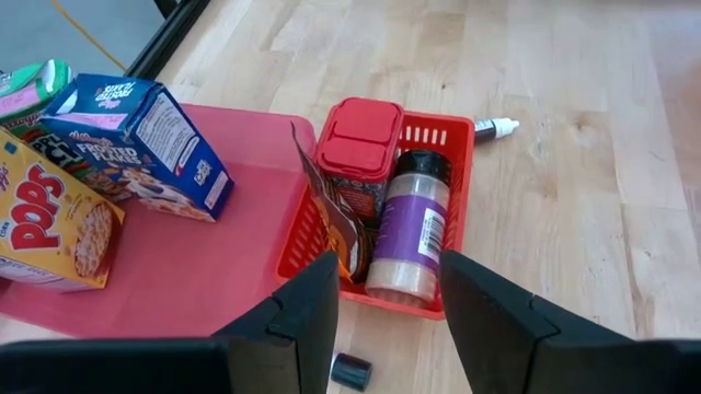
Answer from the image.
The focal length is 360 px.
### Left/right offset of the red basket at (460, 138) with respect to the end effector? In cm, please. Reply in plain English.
Measured left/right from the fingertips, the red basket at (460, 138) sits 7.2 centimeters to the right.

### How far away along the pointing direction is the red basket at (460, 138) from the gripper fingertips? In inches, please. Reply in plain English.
The approach-axis offset between the TCP and the red basket at (460, 138) is 6.9 inches.

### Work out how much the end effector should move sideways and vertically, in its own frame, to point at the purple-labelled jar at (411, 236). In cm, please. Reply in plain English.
The in-plane displacement from the gripper axis to the purple-labelled jar at (411, 236) amounts to 2.8 centimeters to the right and 4.8 centimeters down.

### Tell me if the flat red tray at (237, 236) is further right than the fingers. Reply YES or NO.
NO

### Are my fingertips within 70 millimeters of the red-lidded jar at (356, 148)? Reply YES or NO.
NO

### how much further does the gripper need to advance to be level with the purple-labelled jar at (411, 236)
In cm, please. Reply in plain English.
To be level with the purple-labelled jar at (411, 236), the gripper must still advance 11.8 centimeters.

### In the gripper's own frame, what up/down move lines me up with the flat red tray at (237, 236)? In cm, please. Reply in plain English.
The gripper's vertical error to the flat red tray at (237, 236), expressed in its own frame, is 7.8 centimeters down.

